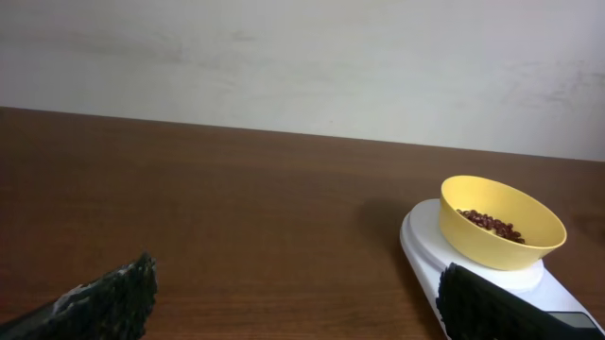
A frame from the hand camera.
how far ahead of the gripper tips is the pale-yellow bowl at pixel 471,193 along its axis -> approx. 252 mm
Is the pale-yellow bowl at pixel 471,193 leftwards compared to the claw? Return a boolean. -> false
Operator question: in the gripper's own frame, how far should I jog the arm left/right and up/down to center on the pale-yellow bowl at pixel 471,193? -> right 205 mm / down 116 mm
